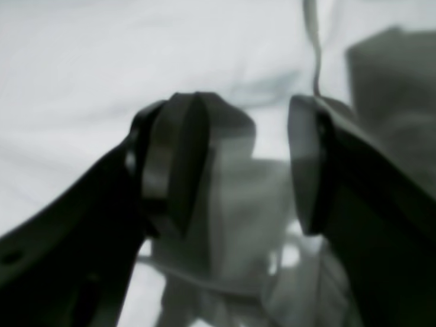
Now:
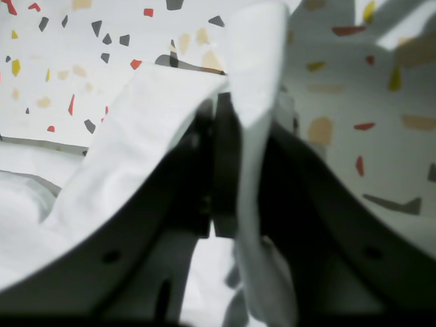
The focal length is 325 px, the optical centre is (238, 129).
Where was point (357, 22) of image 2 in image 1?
out of view
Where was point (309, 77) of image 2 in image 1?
out of view
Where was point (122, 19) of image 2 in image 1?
out of view
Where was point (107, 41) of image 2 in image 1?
out of view
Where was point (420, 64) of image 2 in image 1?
out of view
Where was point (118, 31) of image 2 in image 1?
out of view
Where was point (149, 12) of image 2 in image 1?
out of view
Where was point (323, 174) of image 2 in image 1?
on the gripper
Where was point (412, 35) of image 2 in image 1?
out of view
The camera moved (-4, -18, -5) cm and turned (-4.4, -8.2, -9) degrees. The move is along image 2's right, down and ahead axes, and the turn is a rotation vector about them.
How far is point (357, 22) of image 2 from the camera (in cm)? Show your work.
In image 1: out of view, so can't triangulate
Depth ~ 12.9 cm
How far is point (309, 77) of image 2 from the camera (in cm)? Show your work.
In image 1: out of view, so can't triangulate
Depth ~ 13.8 cm
